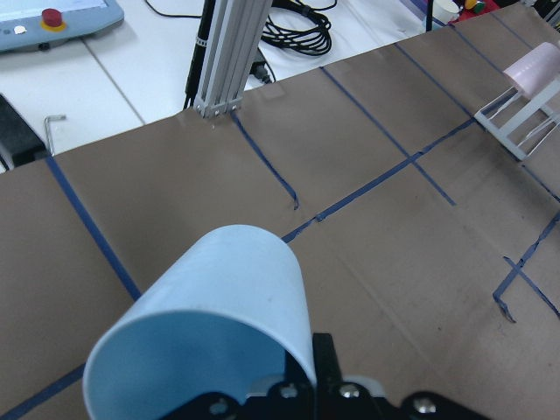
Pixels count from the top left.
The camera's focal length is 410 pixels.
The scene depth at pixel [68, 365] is 37.3 cm.
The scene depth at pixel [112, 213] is 46.5 cm.
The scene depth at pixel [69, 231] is 43.9 cm.
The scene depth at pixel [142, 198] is 48.8 cm.
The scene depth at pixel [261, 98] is 65.2 cm.
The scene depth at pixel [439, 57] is 91.8 cm.
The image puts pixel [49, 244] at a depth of 42.5 cm.
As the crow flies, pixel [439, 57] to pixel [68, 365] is 91.9 cm.
